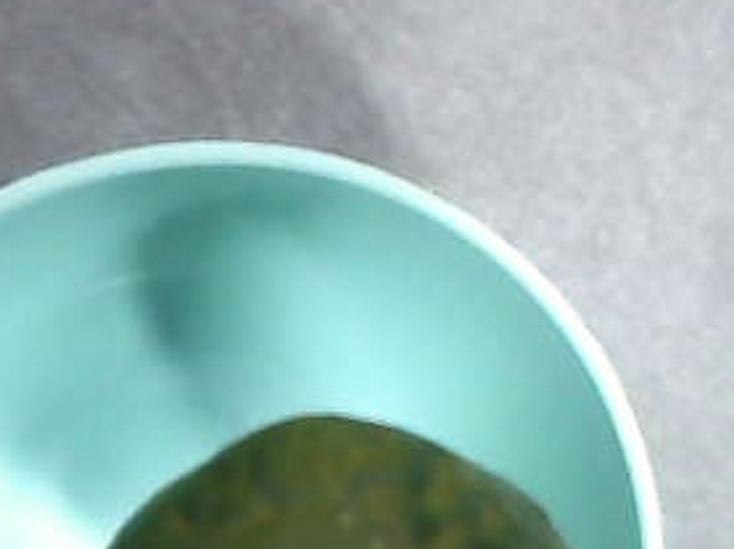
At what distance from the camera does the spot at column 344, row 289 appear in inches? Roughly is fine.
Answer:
About 7 inches
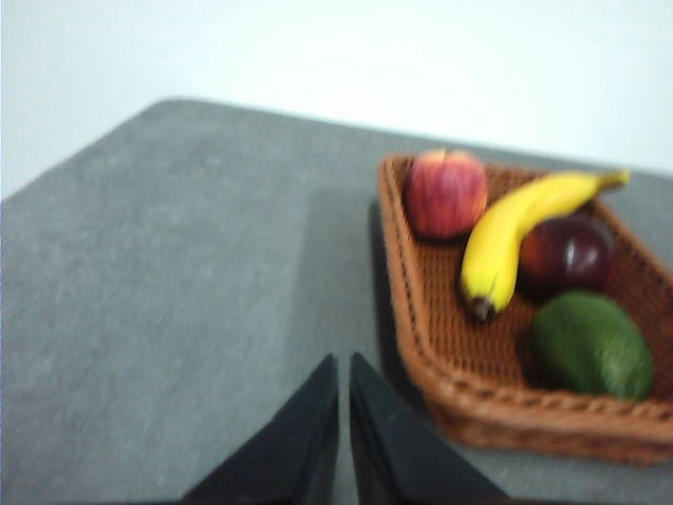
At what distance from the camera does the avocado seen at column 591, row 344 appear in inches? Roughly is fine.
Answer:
About 10 inches
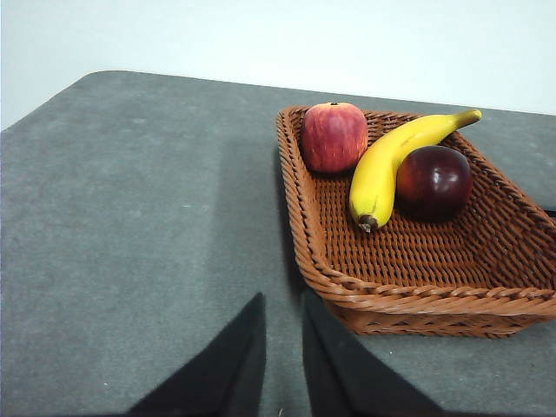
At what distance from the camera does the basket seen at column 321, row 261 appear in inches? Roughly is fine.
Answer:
About 9 inches
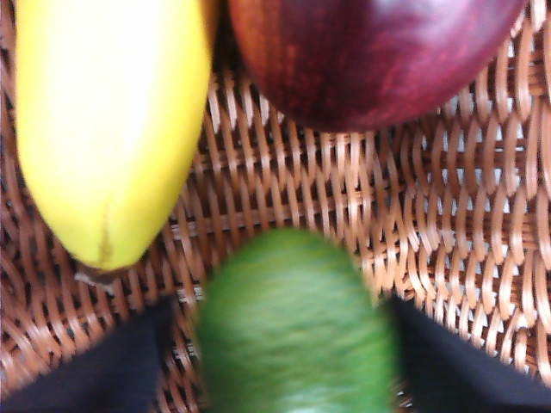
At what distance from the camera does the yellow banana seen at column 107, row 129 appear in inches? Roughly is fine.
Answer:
About 3 inches
